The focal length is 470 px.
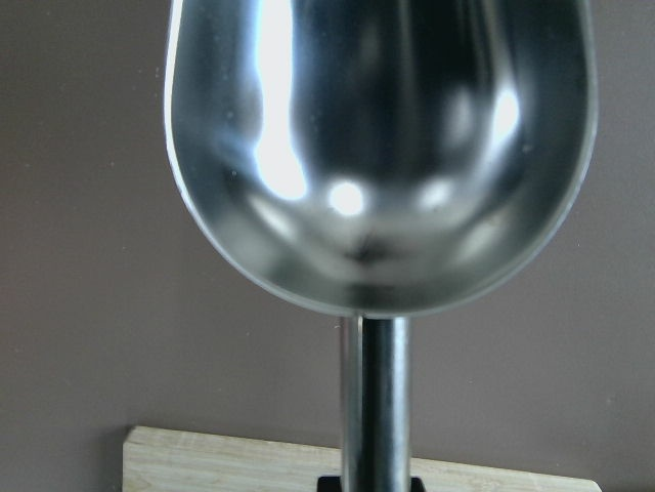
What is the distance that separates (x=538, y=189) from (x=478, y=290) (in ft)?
0.106

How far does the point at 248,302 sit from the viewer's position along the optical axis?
0.983ft

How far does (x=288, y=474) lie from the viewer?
12.51 inches

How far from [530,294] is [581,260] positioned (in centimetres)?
3.6

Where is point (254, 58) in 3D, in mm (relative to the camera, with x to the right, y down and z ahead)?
(-21, -52, 133)

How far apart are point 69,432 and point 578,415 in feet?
1.153

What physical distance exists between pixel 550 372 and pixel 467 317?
0.231 feet

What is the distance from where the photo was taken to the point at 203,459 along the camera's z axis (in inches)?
12.35

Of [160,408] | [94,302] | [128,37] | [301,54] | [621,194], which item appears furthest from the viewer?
[160,408]

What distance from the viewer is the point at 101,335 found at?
30.7cm

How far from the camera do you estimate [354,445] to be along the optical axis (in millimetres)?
108

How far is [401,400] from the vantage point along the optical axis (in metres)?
0.110

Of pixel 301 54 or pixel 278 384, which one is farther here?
pixel 278 384

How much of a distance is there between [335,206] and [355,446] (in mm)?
62

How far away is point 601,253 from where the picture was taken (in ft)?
0.949

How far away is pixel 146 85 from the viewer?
0.861ft

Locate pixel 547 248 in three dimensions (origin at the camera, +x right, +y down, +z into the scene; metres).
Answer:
(0.133, 0.002, 0.288)

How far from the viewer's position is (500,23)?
0.129 metres

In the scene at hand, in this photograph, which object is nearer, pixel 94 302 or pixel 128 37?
pixel 128 37

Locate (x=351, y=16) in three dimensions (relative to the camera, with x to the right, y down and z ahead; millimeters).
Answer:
(7, -65, 136)

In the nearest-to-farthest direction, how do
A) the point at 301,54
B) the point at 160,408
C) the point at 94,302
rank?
the point at 301,54, the point at 94,302, the point at 160,408

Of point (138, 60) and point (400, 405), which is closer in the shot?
point (400, 405)

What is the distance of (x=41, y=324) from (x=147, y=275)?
80 millimetres
